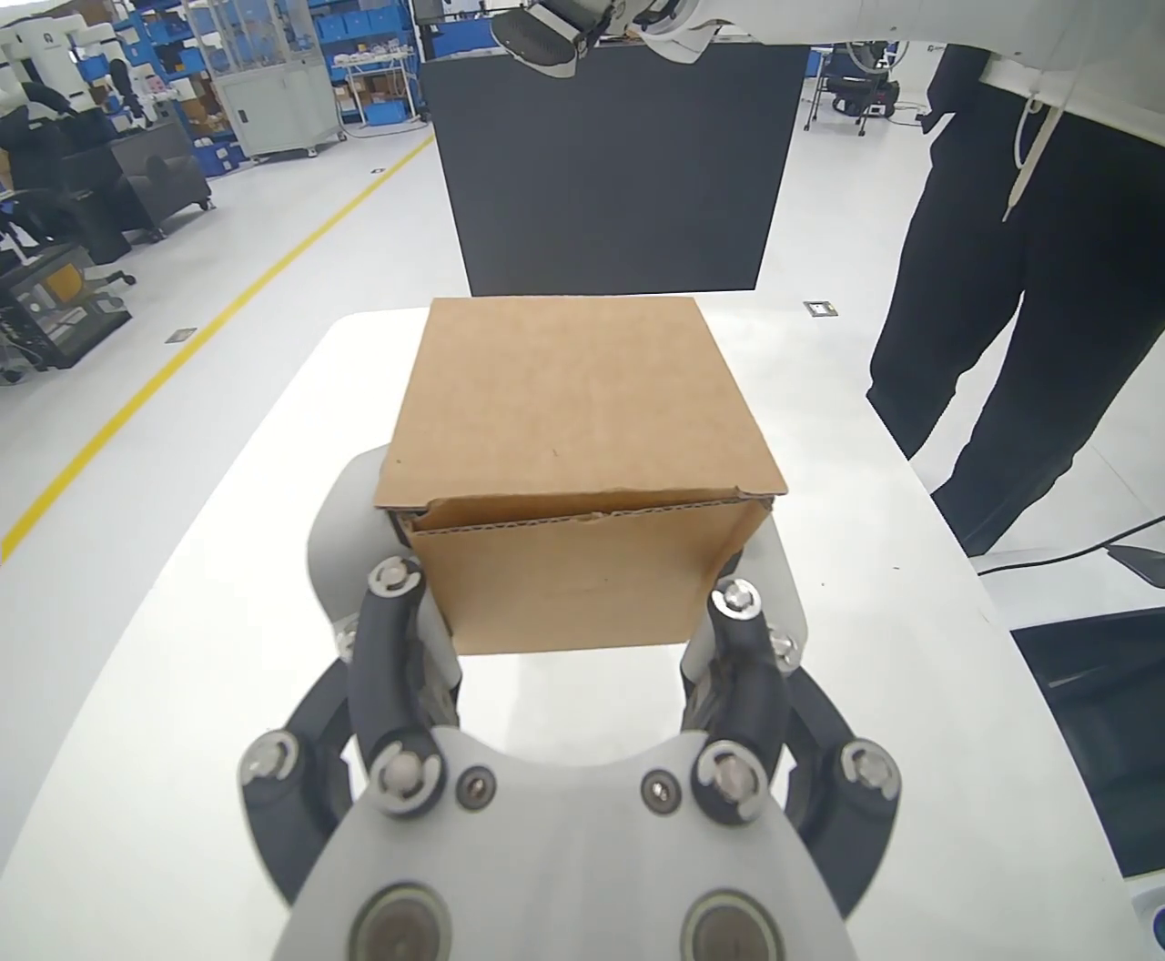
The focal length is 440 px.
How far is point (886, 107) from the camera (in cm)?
435.5
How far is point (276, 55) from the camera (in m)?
4.349
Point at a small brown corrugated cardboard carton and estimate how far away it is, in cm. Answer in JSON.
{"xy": [576, 471], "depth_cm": 8.9}
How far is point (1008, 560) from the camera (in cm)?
98.3
